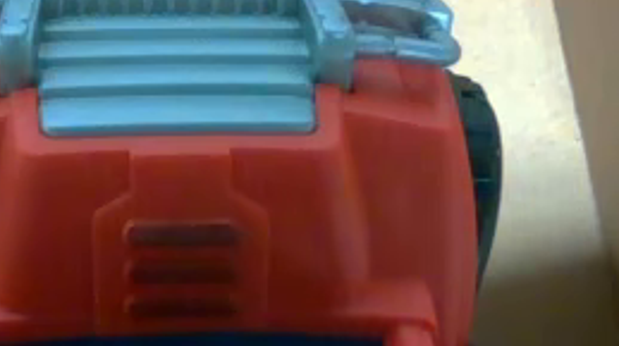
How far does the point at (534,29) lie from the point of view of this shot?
About 23.1 centimetres
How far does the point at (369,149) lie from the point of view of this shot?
About 7.2 centimetres
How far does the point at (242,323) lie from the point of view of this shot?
About 7.2 centimetres
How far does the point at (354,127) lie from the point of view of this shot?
About 7.2 centimetres
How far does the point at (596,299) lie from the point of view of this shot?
About 23.8 centimetres
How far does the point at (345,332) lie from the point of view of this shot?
About 7.4 centimetres
